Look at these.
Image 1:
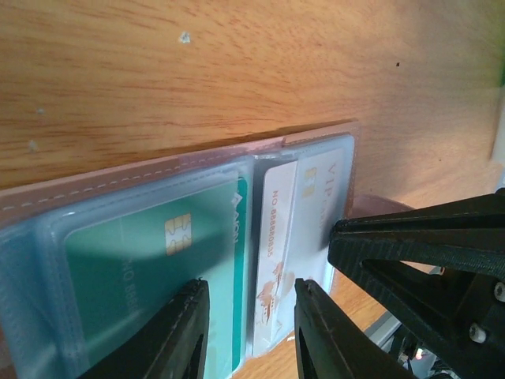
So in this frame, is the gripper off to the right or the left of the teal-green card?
right
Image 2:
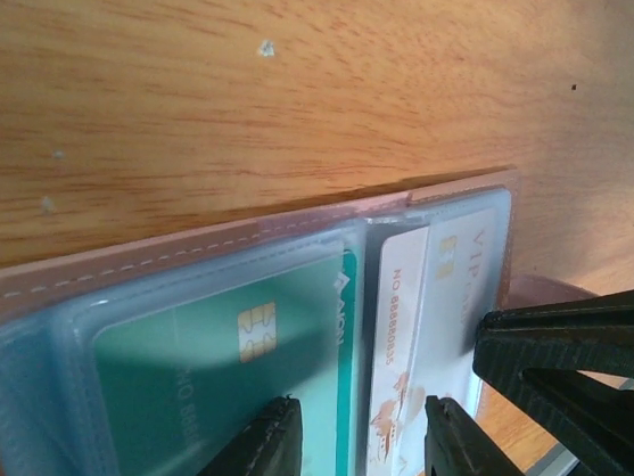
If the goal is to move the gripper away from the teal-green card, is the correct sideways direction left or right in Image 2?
right
